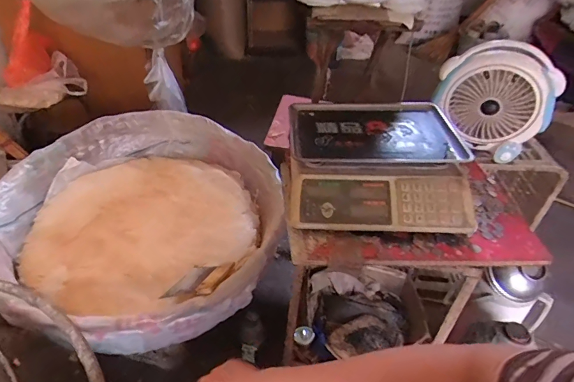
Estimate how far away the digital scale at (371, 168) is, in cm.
81.8
